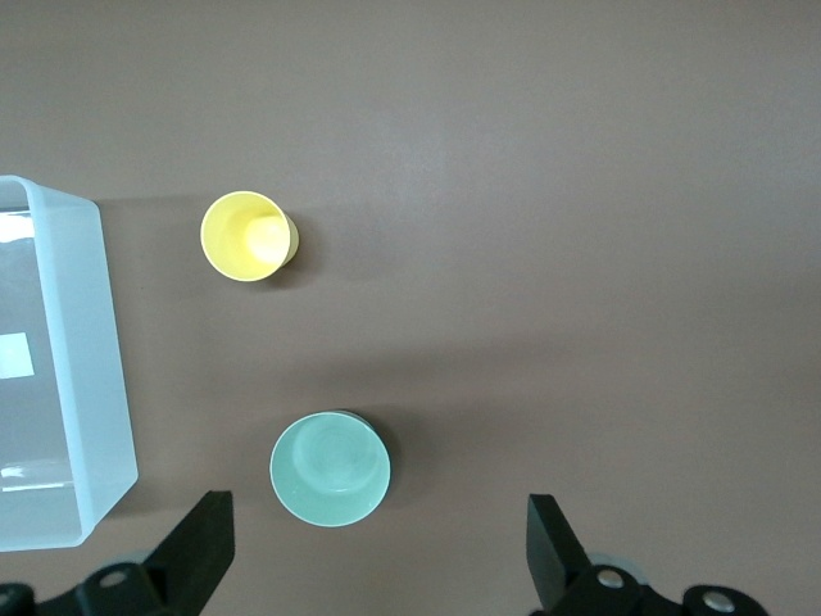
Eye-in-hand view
Input: If the yellow cup must leave the photo by the nearest side, which way does it travel, left or right?
Output: left
Input: Is there more horizontal room between the yellow cup and the left edge of the photo than between it and the right edge?
Output: no
